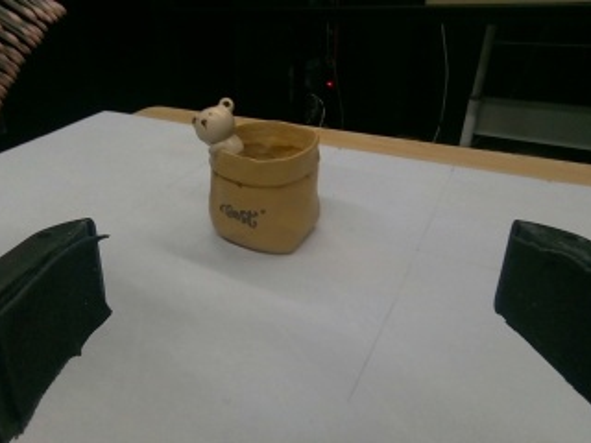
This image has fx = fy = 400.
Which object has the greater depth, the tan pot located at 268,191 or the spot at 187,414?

the tan pot located at 268,191

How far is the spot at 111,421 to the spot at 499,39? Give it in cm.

168.5 centimeters

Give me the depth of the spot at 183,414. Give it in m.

0.191 meters

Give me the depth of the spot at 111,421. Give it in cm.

18.8 centimeters

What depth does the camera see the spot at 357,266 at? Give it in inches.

11.1 inches

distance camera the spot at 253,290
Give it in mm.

263 millimeters

